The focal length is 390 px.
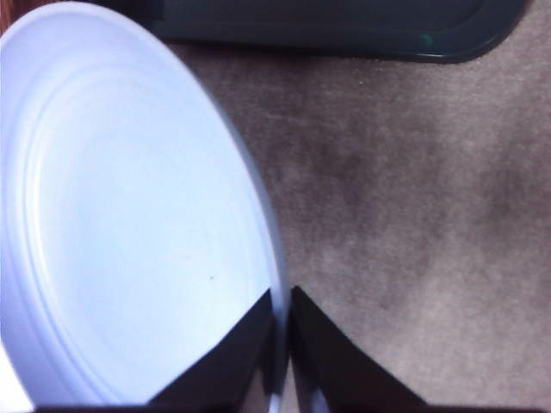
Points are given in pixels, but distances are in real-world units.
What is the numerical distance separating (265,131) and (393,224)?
0.260 ft

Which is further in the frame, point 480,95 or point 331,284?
point 331,284

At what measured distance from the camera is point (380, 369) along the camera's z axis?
7.6 centimetres

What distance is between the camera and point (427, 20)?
6.16 inches

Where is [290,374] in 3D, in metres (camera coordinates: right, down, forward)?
(0.004, 0.079, 0.182)

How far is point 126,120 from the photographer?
0.15 m

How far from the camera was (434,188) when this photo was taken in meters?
0.16

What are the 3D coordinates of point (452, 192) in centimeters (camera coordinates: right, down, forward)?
(6.8, -0.5, 15.7)

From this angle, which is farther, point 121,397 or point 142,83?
point 121,397

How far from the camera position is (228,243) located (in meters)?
0.14

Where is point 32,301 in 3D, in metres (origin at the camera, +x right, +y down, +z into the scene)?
(-0.133, 0.051, 0.207)

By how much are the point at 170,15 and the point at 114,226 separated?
127 mm

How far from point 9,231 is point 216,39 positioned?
0.15m

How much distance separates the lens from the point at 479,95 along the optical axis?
0.15 meters

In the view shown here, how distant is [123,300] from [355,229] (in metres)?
0.11

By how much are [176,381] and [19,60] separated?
0.15 meters

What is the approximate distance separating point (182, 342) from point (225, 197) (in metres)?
0.07

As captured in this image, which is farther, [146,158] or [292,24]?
[292,24]

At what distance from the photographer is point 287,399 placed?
7.61 inches

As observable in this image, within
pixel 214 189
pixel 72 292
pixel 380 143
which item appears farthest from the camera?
pixel 72 292

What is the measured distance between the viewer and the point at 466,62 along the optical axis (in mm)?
154

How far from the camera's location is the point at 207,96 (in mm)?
102

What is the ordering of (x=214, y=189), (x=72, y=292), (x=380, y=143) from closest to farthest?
(x=214, y=189)
(x=380, y=143)
(x=72, y=292)
